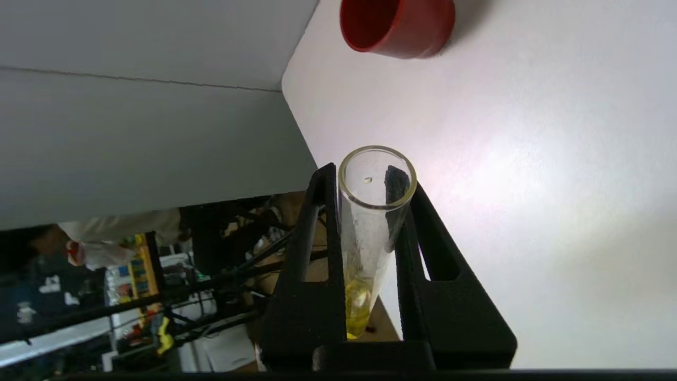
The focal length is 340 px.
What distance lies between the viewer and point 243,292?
286.0 centimetres

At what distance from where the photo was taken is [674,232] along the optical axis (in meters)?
0.233

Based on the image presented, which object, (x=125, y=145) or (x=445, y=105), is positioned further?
(x=125, y=145)

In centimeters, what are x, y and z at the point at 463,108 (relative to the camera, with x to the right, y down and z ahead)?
(13.0, -8.1, 34.7)

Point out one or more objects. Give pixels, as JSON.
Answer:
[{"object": "yellow tube", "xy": [371, 233]}]

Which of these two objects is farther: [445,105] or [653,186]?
[445,105]

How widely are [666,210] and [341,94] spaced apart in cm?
37.1

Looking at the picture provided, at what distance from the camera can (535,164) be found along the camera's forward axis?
29.8cm

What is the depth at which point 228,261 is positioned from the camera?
1916 mm

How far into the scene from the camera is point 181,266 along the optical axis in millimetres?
2863

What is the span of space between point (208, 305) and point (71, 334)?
4.443 feet

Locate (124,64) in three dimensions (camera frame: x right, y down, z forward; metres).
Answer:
(-0.288, -0.168, 0.461)

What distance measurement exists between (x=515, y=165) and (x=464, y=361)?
0.945 ft

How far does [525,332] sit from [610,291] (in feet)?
0.278

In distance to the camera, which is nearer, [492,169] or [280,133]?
[492,169]

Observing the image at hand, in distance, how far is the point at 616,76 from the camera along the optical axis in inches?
9.83

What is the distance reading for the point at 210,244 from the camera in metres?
1.832

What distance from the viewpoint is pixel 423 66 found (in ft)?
1.240
